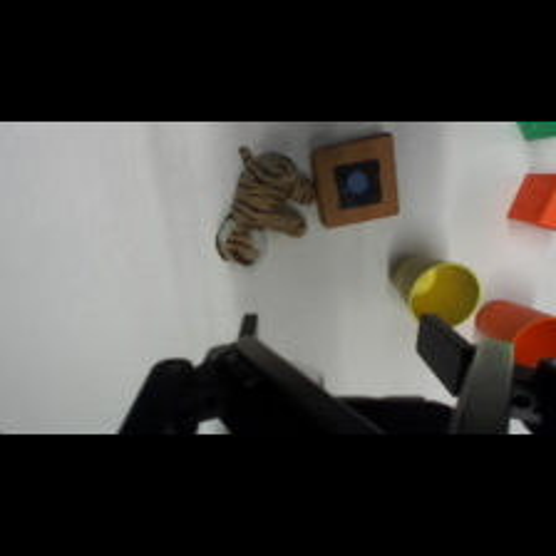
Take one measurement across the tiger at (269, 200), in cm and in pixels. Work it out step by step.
Actual span ≈ 12.4 cm
Opposite edges: (253, 262), (282, 154)
Apparent span = sqrt((282 - 253)^2 + (262 - 154)^2) = 112 px
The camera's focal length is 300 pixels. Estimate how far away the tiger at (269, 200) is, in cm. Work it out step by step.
Distance from the camera = focal length * actual span / apparent span = 300 * 12.4 / 112 = 33.2 cm
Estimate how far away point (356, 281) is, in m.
0.411
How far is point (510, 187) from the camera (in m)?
0.377
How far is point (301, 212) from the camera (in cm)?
38.5
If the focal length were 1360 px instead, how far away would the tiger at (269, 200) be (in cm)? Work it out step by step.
Distance from the camera = focal length * actual span / apparent span = 1360 * 12.4 / 112 = 150.6 cm
